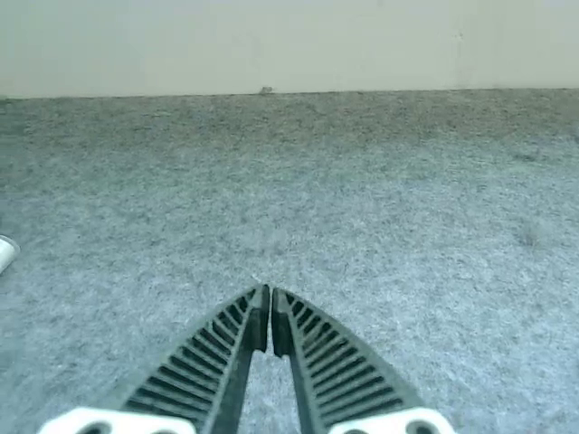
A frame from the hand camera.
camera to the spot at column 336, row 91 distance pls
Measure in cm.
Approximately 41.8 cm
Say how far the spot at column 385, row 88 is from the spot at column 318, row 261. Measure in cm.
Approximately 24.4 cm
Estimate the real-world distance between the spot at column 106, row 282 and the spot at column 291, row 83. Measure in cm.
Approximately 26.5 cm
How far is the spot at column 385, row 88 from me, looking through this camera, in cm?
Approximately 42.0 cm
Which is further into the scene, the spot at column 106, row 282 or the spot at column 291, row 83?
The spot at column 291, row 83
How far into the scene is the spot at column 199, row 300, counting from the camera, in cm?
Approximately 23.1 cm
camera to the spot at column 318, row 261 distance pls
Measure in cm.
Approximately 25.2 cm
